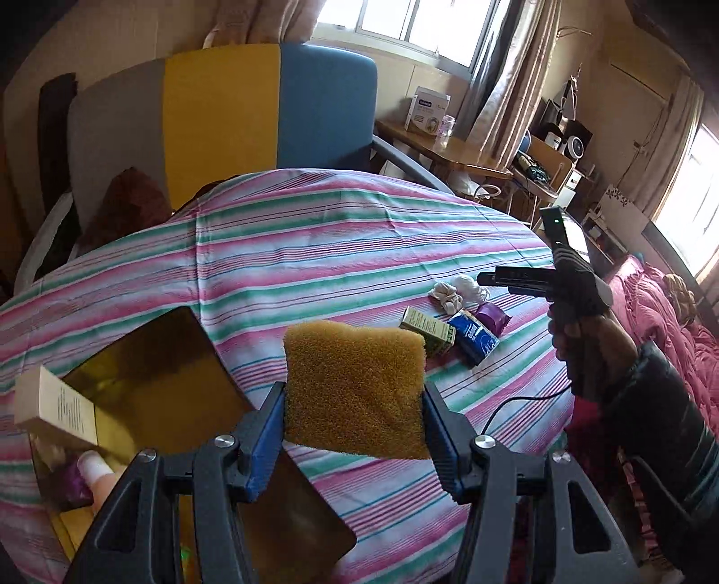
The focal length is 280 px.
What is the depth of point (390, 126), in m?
1.076
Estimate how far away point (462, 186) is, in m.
1.061
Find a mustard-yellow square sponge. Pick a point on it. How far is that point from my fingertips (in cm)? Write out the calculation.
Where the fingertips would meet: at (352, 385), depth ≈ 13.1 cm
Mustard-yellow square sponge: at (354, 388), depth ≈ 10.5 cm
Forward = object depth - fingertip depth = 10.5 - 13.1 = -2.6 cm
Right of the fingertips ≈ 0.1 cm
Down from the fingertips ≈ -0.6 cm
Total distance = √(forward² + right² + down²) = √((-2.6)² + 0.1² + (-0.6)²) = 2.7 cm
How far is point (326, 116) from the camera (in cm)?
78.2
